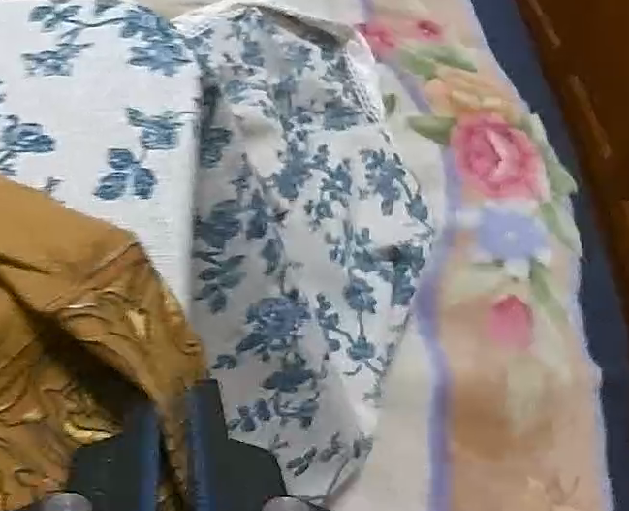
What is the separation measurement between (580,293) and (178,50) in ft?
1.52

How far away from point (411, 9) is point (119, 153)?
0.65 metres

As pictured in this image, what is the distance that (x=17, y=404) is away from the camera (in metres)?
0.11

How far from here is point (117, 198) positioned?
0.15 m

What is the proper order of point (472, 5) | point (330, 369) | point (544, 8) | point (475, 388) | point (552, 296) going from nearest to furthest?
point (330, 369), point (475, 388), point (552, 296), point (472, 5), point (544, 8)

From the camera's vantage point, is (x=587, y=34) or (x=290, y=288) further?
(x=587, y=34)

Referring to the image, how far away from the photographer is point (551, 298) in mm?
511

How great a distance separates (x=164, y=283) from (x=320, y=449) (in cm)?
19.6

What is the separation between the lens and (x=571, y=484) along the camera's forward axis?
41.7cm

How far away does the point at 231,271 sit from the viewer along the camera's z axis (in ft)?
0.75

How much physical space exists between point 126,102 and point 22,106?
0.03 meters

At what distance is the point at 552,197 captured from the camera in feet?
1.92

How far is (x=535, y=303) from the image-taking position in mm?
501

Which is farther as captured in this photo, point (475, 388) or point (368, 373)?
point (475, 388)

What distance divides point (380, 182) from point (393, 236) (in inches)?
1.99

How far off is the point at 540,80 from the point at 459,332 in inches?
15.86

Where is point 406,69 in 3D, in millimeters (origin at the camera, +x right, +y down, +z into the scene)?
(108, -201, 633)

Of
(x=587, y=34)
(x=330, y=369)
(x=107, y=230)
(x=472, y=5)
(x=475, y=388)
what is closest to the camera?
(x=107, y=230)

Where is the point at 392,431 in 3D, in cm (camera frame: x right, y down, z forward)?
(5.8, 12.3, 40.8)

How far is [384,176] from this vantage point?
19.35 inches

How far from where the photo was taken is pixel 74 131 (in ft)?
0.53

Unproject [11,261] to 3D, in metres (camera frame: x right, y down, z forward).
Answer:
(-0.062, 0.001, 0.111)

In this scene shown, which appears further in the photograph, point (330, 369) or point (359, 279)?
point (359, 279)
